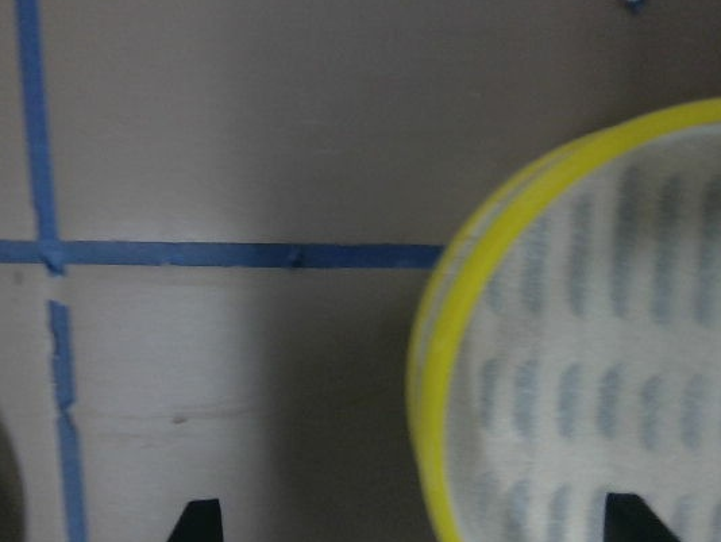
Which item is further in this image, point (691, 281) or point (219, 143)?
point (219, 143)

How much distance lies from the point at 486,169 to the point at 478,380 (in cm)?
8.7

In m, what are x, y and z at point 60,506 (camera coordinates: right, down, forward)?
(-0.144, 0.112, 0.296)

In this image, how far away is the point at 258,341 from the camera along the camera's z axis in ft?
0.921

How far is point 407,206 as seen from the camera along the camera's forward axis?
0.268m

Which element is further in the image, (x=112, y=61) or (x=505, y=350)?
(x=112, y=61)

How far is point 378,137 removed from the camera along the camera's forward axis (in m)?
0.265

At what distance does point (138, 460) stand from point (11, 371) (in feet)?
0.236

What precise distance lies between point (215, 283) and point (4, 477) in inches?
5.59

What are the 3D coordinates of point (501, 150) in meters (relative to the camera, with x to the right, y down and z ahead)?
(0.059, -0.050, 0.262)

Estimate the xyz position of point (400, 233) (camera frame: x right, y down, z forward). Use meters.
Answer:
(0.017, -0.016, 0.269)

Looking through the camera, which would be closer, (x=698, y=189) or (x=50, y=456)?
(x=698, y=189)

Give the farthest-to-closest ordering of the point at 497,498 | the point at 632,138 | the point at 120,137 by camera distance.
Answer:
the point at 120,137 > the point at 497,498 > the point at 632,138

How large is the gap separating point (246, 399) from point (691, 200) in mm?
202

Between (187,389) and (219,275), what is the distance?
56mm

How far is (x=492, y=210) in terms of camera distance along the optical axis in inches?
10.04

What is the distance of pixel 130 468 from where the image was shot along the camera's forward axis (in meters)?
0.292

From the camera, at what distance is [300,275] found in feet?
0.904

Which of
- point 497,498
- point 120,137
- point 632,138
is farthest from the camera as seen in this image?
point 120,137

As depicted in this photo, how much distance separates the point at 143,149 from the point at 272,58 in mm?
68

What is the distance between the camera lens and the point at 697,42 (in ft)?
0.822

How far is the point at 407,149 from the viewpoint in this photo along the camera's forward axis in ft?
0.869

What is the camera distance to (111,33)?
0.268m
